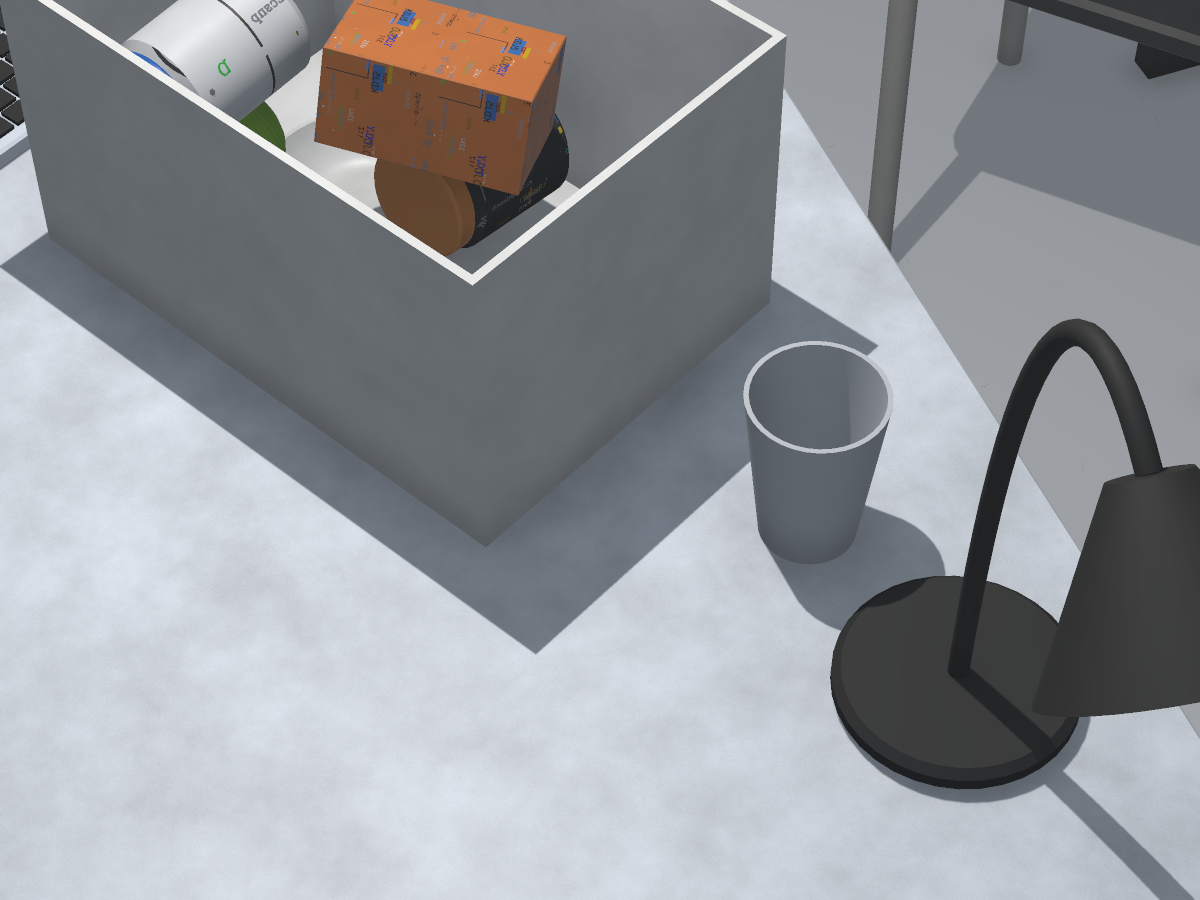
Question: how much further back is pixel column 1015, row 292 compared to the cup located at column 814, row 415
A) 76 cm B) 41 cm C) 139 cm
Answer: C

Question: 90 cm — is the box located at column 440, row 90 closer than that to the camera?
A) No B) Yes
Answer: A

Question: I need the actual distance from the cup located at column 814, row 415 to the box located at column 440, row 90, not the on-screen one.
A) 40 cm B) 29 cm
Answer: B

Question: Where along the depth axis is pixel column 333, row 112, counting from the camera?
A) 168 cm B) 79 cm C) 115 cm
Answer: A

Question: Find the depth of pixel column 615, row 422.
A) 170 cm B) 305 cm
Answer: A

Question: How far back from the lens is pixel column 458, row 601?
A) 274 cm B) 97 cm C) 461 cm D) 163 cm
Answer: D

Question: the depth at pixel column 1043, row 363?
A) 133 cm B) 261 cm
Answer: A

Question: What's the depth to pixel column 601, row 441?
A) 272 cm B) 433 cm C) 107 cm D) 170 cm
Answer: D

